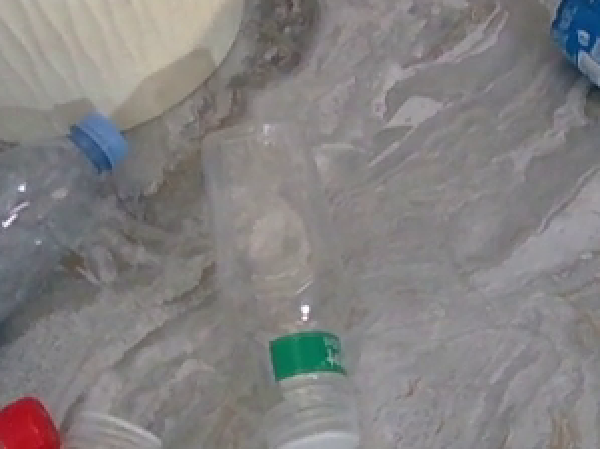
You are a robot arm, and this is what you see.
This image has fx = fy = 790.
the spot at pixel 165,11 depth value - 42.4 centimeters
the spot at pixel 486,373 depth estimate - 37.9 centimeters
the spot at pixel 388,263-the spot at pixel 1,413 closer to camera - the spot at pixel 1,413
